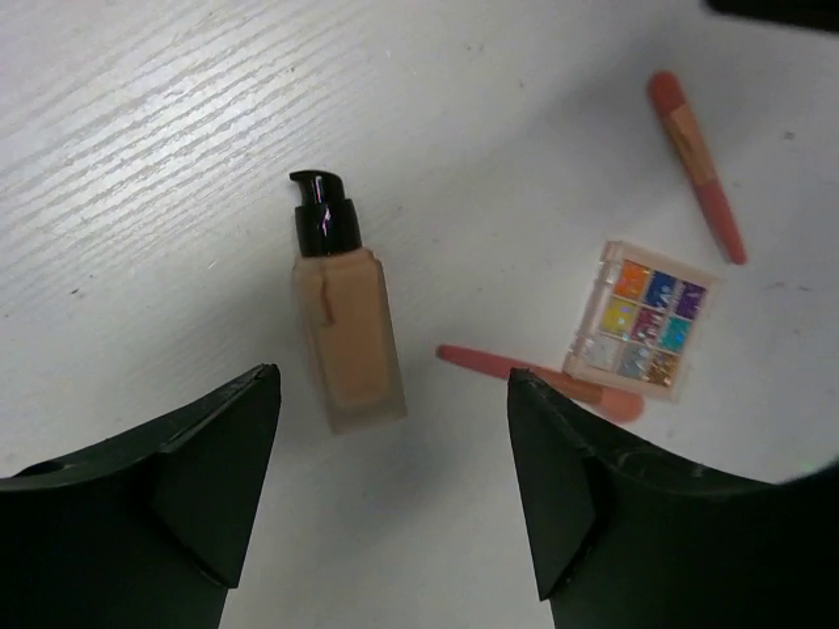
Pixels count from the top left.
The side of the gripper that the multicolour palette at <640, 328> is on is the right.
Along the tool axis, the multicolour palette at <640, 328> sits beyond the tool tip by 8.3 cm.
